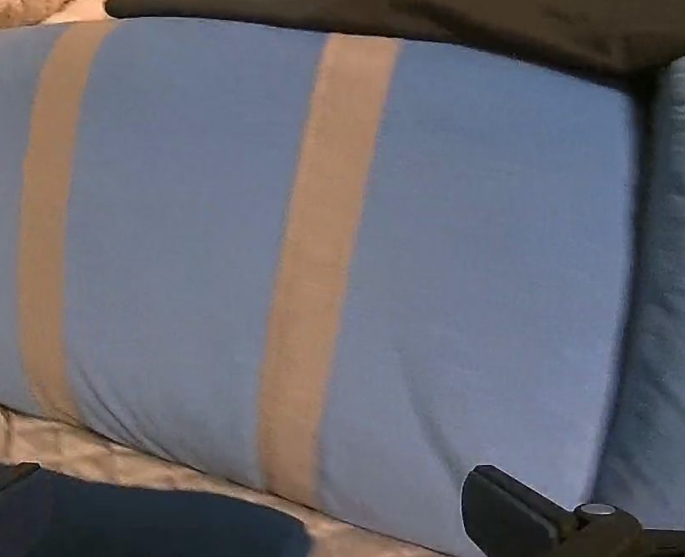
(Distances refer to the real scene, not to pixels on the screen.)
**Question:** Measure point (27, 378) to point (326, 267), straight line.
**Answer:** ~26.4 cm

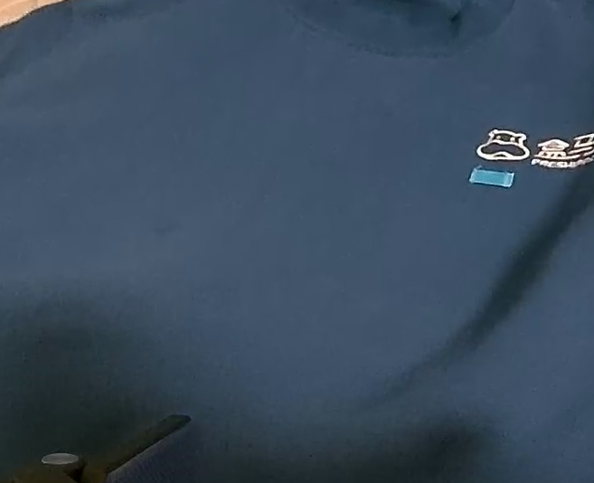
**Question:** Measure point (221, 233) to point (299, 279), straight line.
**Answer:** ~4.6 cm

